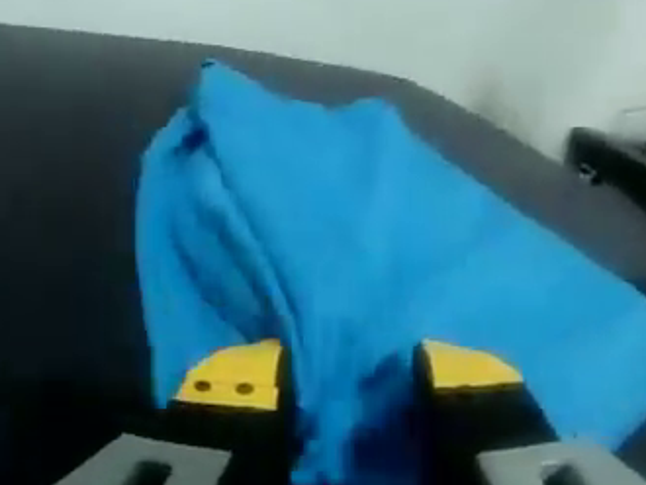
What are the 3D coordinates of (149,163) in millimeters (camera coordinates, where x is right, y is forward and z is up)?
(-91, 201, 38)

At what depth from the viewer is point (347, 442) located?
112 millimetres

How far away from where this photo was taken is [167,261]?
0.16m

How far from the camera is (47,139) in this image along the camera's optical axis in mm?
206

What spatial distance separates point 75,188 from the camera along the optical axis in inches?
7.14

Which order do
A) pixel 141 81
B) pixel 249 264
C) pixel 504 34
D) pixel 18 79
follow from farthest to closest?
pixel 504 34 > pixel 141 81 > pixel 18 79 > pixel 249 264

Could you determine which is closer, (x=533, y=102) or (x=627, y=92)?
(x=533, y=102)

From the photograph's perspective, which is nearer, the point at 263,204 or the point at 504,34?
the point at 263,204

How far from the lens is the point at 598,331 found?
0.17 meters

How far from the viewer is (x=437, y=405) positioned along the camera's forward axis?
8.0 centimetres

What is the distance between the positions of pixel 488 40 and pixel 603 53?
0.53 m

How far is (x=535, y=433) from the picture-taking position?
66mm

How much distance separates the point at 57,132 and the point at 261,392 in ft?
0.73

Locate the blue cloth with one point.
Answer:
(374, 255)

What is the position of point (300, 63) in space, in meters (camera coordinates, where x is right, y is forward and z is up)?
(-0.038, 0.586, 0.268)

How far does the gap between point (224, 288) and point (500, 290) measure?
12.3 centimetres

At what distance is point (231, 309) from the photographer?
14.8cm

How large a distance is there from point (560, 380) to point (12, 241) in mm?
232
